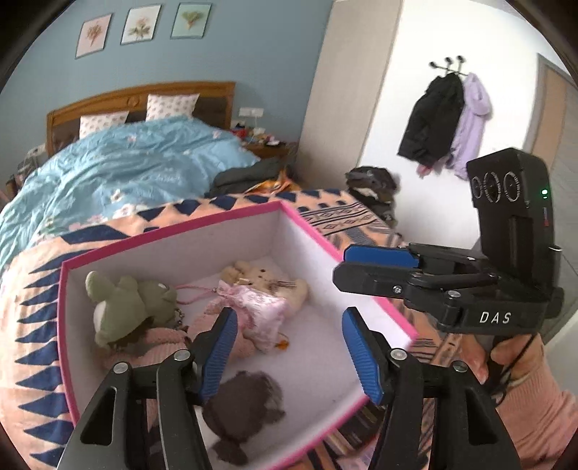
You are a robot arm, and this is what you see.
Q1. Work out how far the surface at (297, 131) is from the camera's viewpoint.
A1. roughly 218.4 centimetres

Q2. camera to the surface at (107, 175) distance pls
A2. roughly 58.9 centimetres

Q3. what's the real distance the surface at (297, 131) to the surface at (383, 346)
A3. roughly 252.7 centimetres

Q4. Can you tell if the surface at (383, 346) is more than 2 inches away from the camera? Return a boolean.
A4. true

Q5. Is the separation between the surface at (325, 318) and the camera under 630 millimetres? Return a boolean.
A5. true

